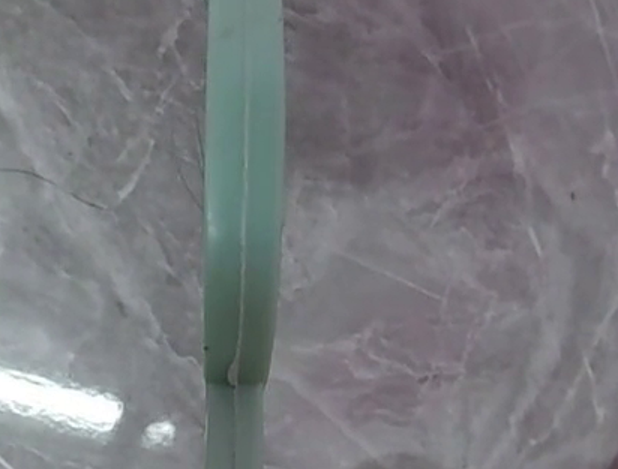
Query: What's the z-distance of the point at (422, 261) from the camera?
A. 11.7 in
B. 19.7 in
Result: A. 11.7 in
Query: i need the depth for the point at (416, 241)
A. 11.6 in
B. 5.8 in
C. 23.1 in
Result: A. 11.6 in
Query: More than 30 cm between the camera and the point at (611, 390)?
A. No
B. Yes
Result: B. Yes
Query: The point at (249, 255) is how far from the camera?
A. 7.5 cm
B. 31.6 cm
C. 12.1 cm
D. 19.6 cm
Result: A. 7.5 cm
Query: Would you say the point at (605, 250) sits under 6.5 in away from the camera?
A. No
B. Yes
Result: A. No
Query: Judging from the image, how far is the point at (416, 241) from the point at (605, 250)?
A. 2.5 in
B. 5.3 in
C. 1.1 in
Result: B. 5.3 in
